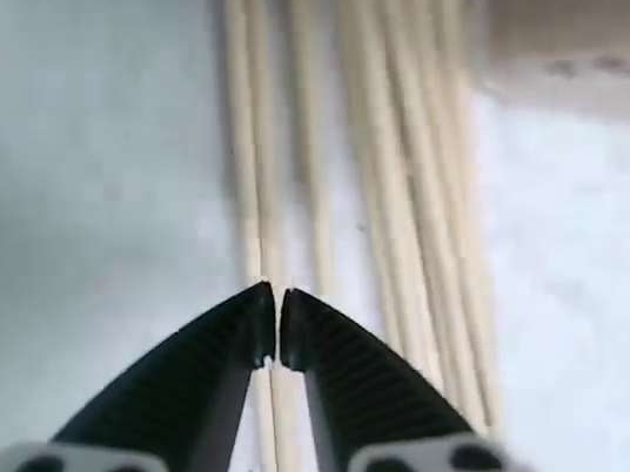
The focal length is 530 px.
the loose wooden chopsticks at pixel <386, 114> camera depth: 14.4 centimetres
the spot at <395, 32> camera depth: 13.9 centimetres
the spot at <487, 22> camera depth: 14.0 centimetres
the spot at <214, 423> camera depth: 9.1 centimetres
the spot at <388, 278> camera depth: 15.6 centimetres
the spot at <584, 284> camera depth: 16.1 centimetres
